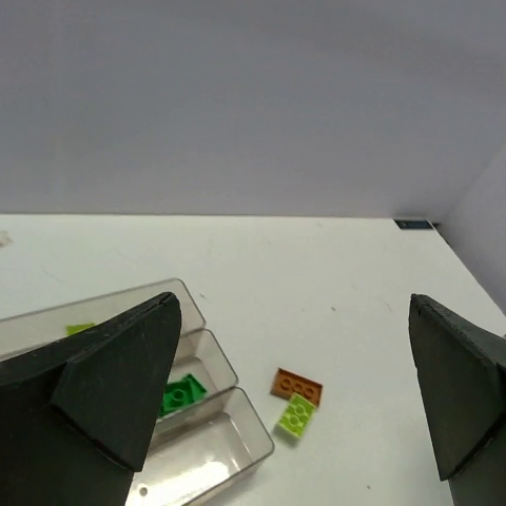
the orange lego at (288, 384) axial distance ahead of gripper: 127 millimetres.
sideways move to the orange lego at (288, 384): Left: 20 millimetres.
forward fingertip travel left to the green brick at (295, 419): 79 millimetres.
